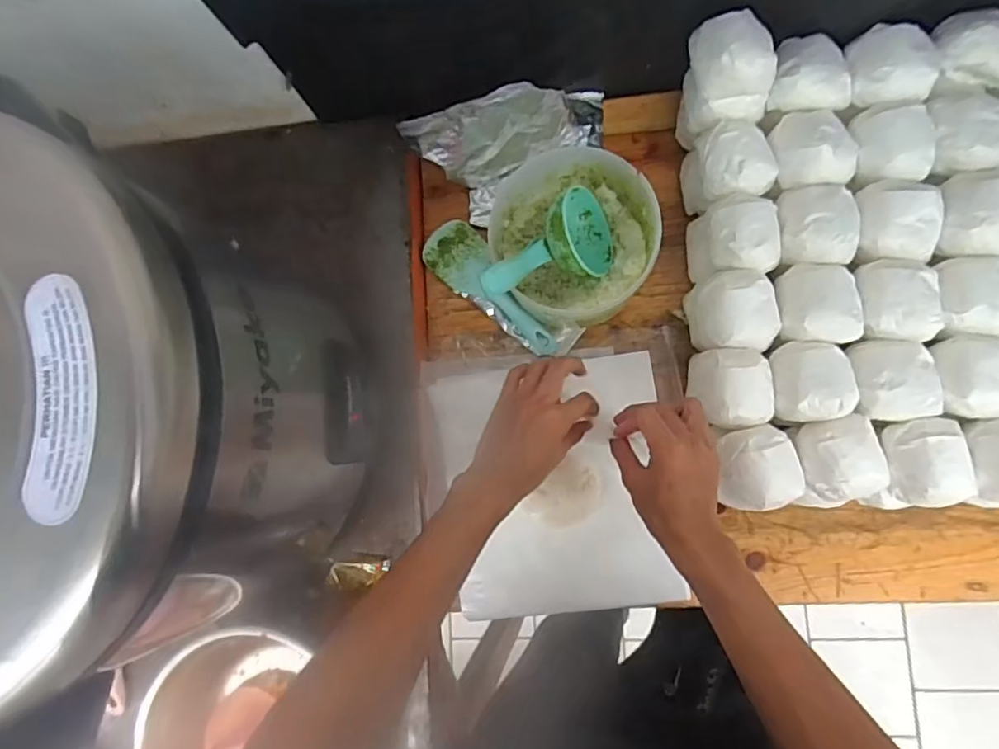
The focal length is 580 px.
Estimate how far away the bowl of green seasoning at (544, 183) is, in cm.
62.3
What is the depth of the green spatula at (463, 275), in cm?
67.3
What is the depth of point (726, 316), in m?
0.562
